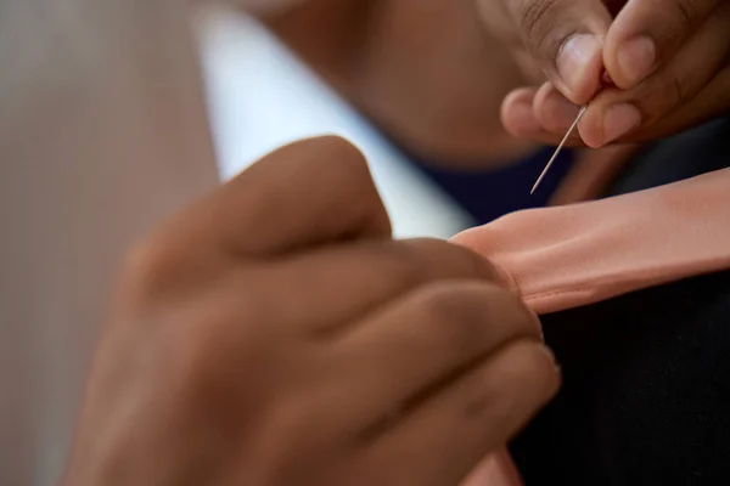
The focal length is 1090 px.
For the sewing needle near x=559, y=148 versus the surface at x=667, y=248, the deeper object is the sewing needle near x=559, y=148.
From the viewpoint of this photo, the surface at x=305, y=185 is 175 mm away.
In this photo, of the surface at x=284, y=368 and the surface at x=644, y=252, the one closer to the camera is the surface at x=284, y=368.
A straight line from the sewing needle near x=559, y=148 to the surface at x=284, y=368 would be 114 mm long.
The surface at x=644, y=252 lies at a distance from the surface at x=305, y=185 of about 74 mm.
